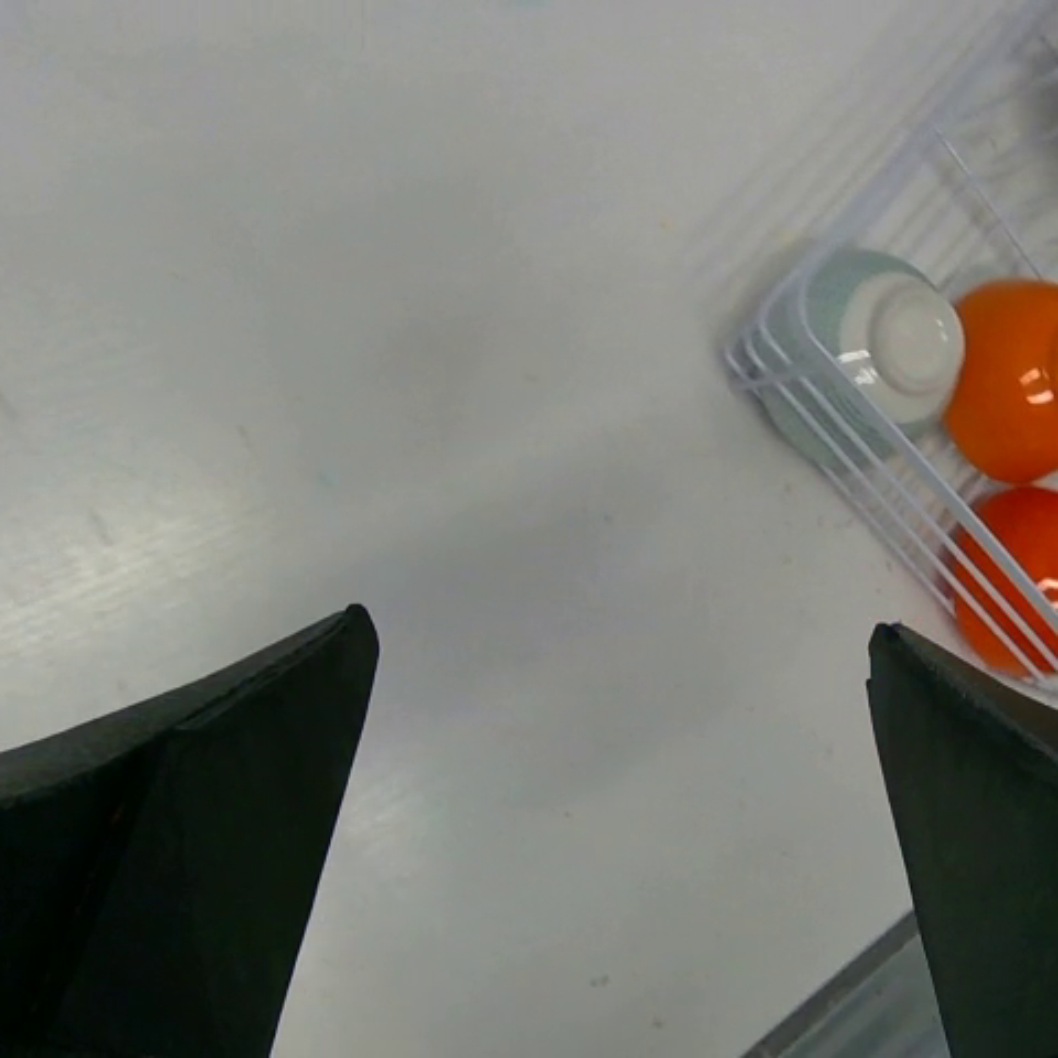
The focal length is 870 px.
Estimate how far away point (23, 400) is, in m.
0.326
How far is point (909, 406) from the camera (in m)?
0.405
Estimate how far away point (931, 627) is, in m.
0.496
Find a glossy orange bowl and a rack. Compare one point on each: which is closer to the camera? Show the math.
Glossy orange bowl: at (1045, 375), depth ≈ 43.7 cm
Rack: at (1021, 181), depth ≈ 53.2 cm
Compare the depths: 43.7 < 53.2
Closer to the camera: glossy orange bowl
